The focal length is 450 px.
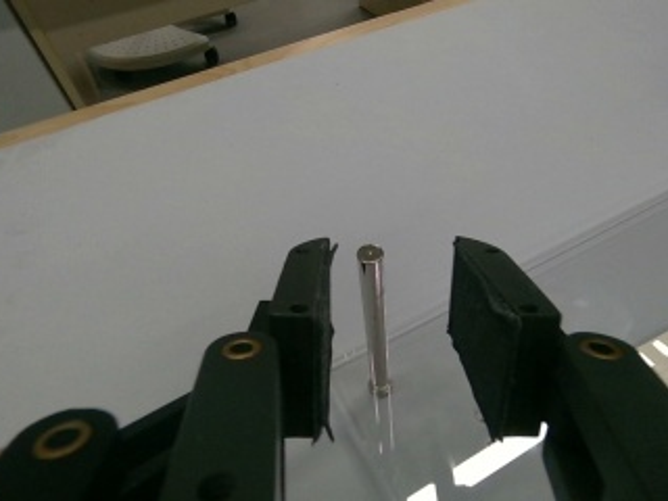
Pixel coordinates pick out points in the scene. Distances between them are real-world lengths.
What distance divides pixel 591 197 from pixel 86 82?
5.187 feet

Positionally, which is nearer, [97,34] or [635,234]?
[635,234]

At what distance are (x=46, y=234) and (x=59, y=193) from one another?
0.033m

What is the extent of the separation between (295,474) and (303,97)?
0.226 meters

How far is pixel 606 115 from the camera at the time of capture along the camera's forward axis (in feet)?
0.799

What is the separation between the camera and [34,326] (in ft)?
0.625

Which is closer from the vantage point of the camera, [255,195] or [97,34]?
[255,195]

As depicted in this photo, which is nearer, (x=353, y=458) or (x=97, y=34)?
(x=353, y=458)

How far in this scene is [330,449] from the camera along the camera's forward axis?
0.143 m

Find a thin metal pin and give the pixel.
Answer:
(374, 314)

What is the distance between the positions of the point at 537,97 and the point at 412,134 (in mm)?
82

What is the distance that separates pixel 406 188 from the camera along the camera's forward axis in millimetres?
221

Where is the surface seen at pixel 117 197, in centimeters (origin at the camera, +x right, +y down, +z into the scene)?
(-11.5, -2.8, 24.3)

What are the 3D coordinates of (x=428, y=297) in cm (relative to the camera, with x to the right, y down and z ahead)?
(3.7, 1.8, 17.7)

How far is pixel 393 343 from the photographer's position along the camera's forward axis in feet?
0.542

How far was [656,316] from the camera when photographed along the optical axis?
160 millimetres

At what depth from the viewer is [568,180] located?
0.213 m

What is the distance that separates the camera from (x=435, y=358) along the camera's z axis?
159 mm
